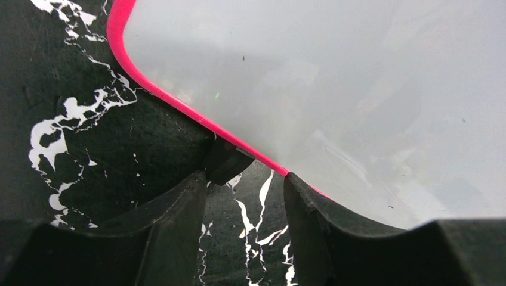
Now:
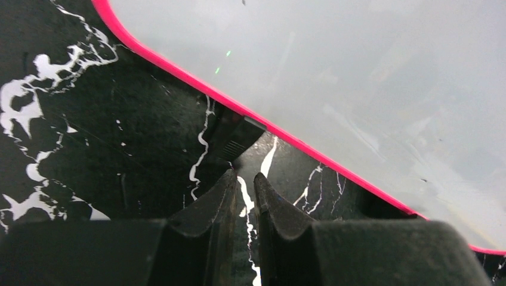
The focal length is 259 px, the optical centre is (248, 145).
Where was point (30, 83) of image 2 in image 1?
[59, 122]
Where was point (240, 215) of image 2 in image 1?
[240, 236]
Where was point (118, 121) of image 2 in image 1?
[134, 155]
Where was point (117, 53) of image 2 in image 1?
[137, 96]
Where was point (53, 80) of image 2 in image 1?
[79, 120]
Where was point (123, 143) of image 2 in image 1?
[138, 174]
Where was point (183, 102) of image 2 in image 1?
[193, 137]
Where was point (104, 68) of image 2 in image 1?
[125, 108]
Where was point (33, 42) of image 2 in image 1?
[64, 86]
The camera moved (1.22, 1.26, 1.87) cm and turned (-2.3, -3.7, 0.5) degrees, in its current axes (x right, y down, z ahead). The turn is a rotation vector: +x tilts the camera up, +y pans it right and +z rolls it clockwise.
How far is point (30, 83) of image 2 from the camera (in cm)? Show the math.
Match in image 1: (59, 122)
Lens distortion: small
Without the rotation = (59, 122) rotated by (2.3, 3.7, -0.5) degrees = (83, 114)
Shift in x = 83 - 30 = 53 px
Pixels from centre = 83 - 248 = -165 px
Depth = (focal length × move right - pixels from centre × move ahead) / shift = (259 × 1.22 - (-165) × 1.87) / 53 = (315.98 - (-308.55)) / 53 = 624.53 / 53 = 11.8 cm
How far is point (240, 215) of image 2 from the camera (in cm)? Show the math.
Match in image 1: (240, 236)
Lens distortion: small
Without the rotation = (240, 236) rotated by (2.3, 3.7, -0.5) degrees = (257, 224)
Shift in x = 257 - 240 = 17 px
Pixels from centre = 257 - 248 = 9 px
Depth = (focal length × move right - pixels from centre × move ahead) / shift = (259 × 1.22 - 9 × 1.87) / 17 = (315.98 - 16.83) / 17 = 299.15 / 17 = 17.6 cm
